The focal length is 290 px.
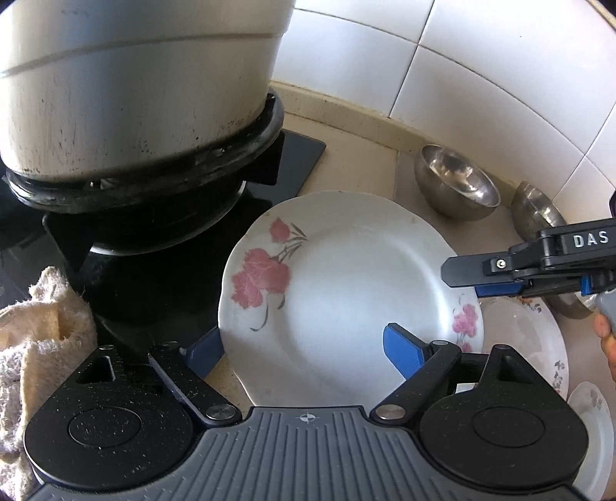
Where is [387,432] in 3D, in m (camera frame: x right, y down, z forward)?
(0.018, 0.039, 0.053)

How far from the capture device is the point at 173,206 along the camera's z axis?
0.179 m

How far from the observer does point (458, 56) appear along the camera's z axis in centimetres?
27.3

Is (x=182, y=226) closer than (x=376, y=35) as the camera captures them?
Yes

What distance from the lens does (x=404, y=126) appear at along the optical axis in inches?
14.60

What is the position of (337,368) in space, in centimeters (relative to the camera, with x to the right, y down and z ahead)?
(1.7, 6.0, 14.7)

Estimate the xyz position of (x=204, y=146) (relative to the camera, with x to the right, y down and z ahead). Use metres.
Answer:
(-0.058, -0.063, 0.147)

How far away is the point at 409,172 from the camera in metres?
0.361

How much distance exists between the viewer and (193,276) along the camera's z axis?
0.657ft

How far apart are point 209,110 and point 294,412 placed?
0.146 meters

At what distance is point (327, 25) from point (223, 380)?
0.428 metres

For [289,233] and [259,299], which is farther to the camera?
[289,233]

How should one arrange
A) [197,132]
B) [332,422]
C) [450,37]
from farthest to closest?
[450,37] → [197,132] → [332,422]

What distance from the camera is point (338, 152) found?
354 mm

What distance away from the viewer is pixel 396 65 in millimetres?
316

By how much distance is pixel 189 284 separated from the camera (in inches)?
7.71

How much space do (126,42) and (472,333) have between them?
0.242 meters

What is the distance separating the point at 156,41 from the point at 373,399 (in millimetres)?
202

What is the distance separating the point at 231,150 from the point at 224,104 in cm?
3.3

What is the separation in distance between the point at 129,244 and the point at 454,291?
0.779ft

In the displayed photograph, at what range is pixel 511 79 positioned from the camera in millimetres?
261

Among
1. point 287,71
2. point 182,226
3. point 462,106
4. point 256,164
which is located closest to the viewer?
point 182,226

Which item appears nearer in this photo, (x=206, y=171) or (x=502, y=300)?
(x=206, y=171)
